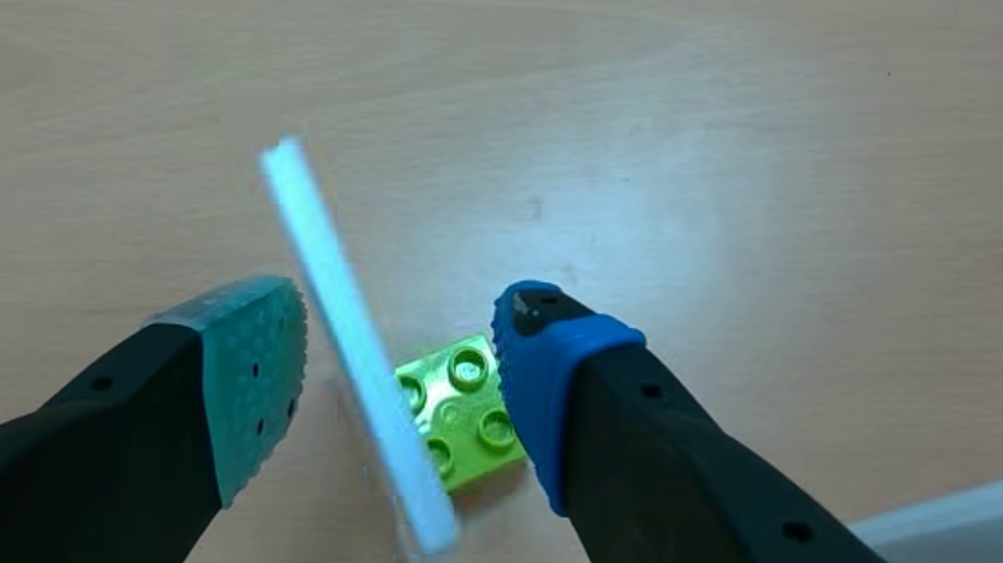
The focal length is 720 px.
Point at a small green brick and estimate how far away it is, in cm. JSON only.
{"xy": [451, 390], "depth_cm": 17.1}
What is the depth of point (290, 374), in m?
0.123
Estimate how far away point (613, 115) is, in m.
0.230
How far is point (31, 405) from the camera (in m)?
0.191
